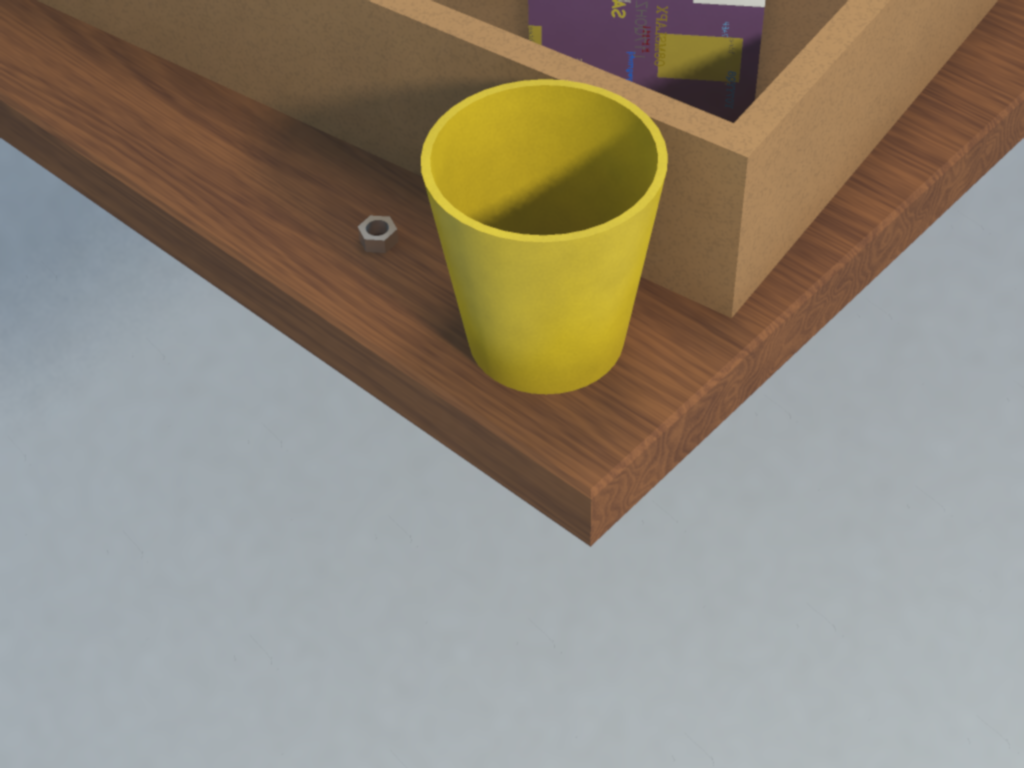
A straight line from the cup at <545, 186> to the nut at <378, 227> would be 7.8 centimetres long.
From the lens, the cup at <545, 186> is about 60.3 centimetres away.
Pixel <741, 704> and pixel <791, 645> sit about 6.9 centimetres from each other.
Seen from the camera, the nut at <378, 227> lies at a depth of 65.0 centimetres.
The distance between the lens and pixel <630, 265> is 55.7 centimetres.
